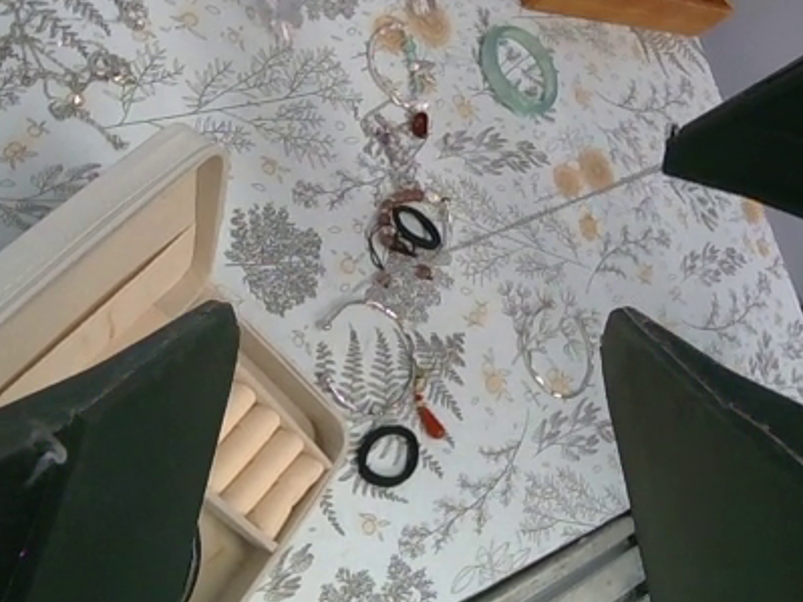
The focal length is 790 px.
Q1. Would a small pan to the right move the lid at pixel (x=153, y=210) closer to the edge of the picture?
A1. yes

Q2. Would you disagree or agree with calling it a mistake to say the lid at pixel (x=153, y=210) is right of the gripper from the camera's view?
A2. agree

